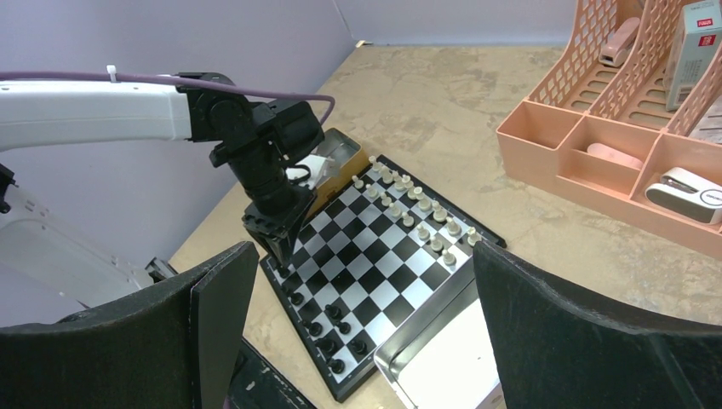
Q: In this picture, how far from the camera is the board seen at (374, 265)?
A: 52.3cm
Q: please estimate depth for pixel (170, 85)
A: 36.9cm
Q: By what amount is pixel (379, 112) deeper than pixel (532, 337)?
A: 66.2cm
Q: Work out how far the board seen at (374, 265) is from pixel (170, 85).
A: 32.8cm
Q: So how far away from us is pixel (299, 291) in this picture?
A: 55.0cm
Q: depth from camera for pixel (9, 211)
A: 34.6cm
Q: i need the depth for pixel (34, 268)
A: 37.8cm
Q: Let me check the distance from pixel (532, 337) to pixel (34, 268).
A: 48.0cm
